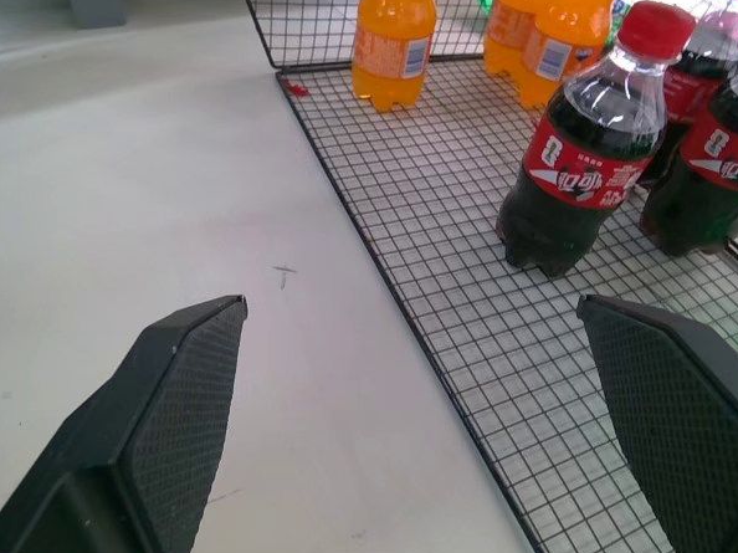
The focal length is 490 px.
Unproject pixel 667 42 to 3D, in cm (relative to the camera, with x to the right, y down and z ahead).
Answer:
(13.4, -10.5, 21.4)

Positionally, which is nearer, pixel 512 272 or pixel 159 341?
pixel 159 341

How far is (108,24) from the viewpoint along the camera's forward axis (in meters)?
0.44

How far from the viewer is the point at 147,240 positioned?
28.8 centimetres

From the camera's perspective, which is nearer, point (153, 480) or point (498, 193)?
point (153, 480)

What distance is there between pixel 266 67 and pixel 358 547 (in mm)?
388

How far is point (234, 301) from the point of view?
9.6 centimetres

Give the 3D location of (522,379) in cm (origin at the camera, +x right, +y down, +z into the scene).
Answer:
(8.3, 5.5, 26.2)

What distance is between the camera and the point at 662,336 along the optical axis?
0.07 meters

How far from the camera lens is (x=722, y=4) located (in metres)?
0.29

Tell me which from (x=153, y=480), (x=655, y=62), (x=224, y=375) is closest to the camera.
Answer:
(x=153, y=480)

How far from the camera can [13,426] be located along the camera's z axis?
21.2cm

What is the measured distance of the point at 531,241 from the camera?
11.58 inches

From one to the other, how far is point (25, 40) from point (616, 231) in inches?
19.93

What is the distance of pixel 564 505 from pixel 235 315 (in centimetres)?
19.7

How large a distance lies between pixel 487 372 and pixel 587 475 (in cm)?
6.7

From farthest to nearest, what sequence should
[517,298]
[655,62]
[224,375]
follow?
[517,298], [655,62], [224,375]

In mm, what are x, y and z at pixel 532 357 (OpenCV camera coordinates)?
(92, 45, 271)

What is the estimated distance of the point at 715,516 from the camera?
6.3cm

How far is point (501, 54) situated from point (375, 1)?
0.16m

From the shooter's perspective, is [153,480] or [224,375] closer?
[153,480]

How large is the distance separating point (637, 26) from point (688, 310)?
0.609ft

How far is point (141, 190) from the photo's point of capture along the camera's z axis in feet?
1.03
